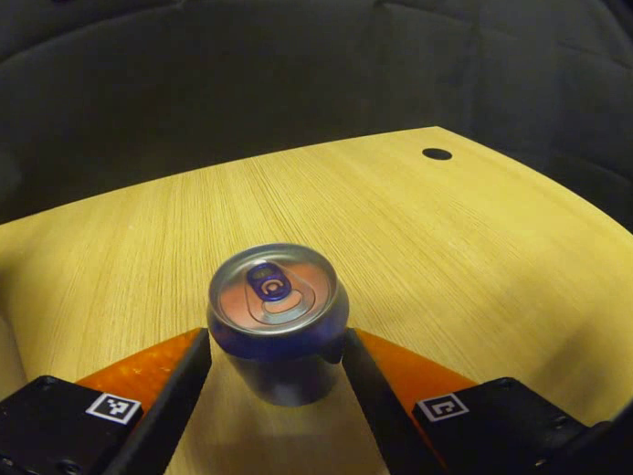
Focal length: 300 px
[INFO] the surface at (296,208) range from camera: 36 cm
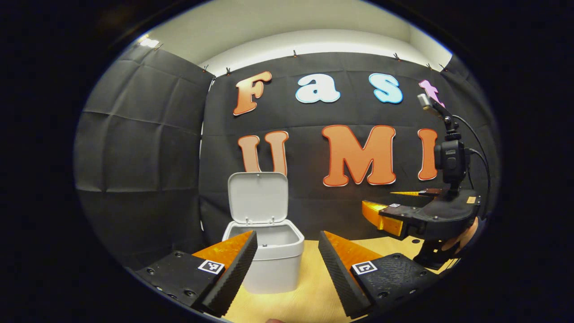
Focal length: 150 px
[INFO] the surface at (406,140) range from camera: 54 cm
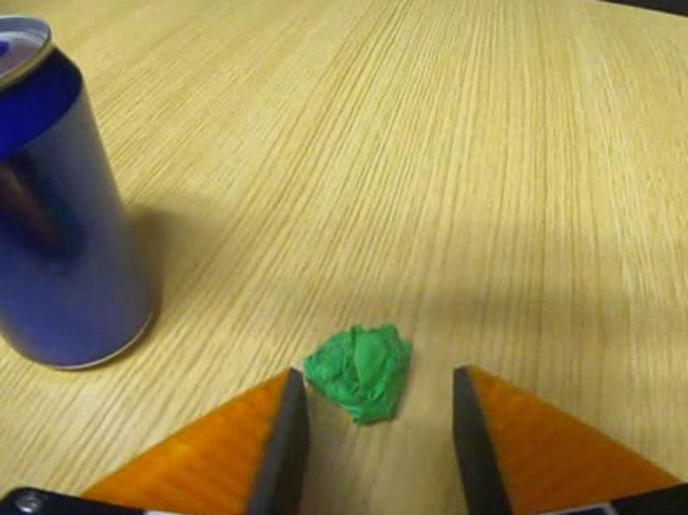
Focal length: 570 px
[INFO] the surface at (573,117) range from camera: 27 cm
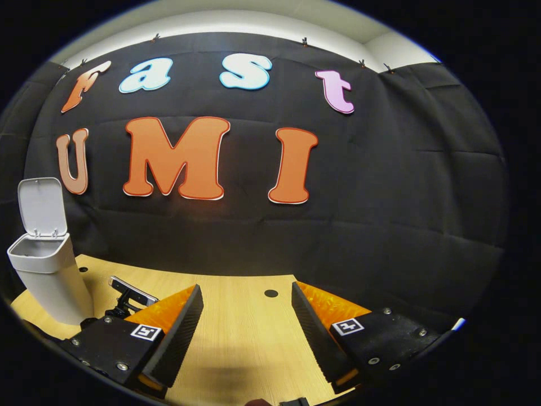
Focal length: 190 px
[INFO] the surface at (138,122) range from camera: 43 cm
